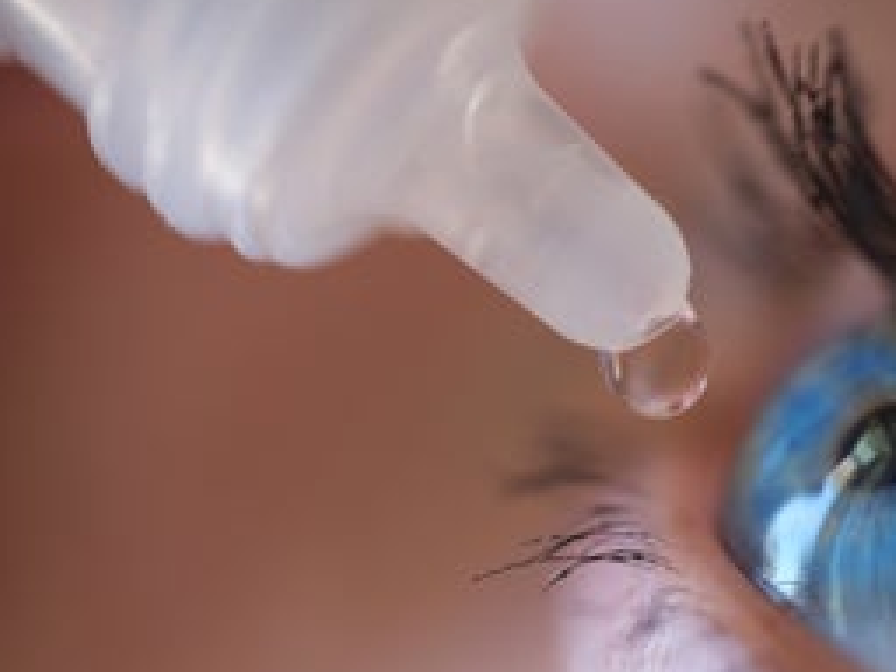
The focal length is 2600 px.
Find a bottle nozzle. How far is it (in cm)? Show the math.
Position in the image: (551, 218)
Edge pixels: (446, 82), (659, 330)
Size in pixels = sqrt((659 - 446)**2 + (330 - 82)**2) = 327 px
Actual size ~ 1.1 cm
Distance from the camera = focal length * actual size / size in pixels = 2600 * 1.1 / 327 = 8.7 cm
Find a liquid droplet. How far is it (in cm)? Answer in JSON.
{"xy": [663, 369], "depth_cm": 9.5}
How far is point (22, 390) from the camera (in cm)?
11.8
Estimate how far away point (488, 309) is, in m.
0.113
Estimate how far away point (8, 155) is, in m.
0.119
